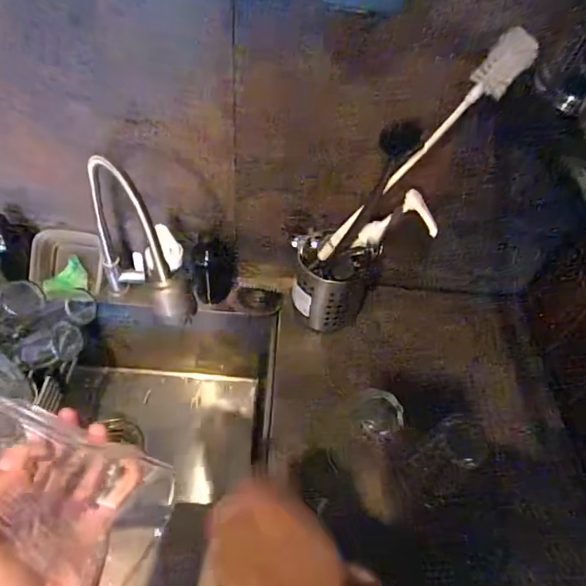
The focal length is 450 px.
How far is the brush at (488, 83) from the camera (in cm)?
59.6
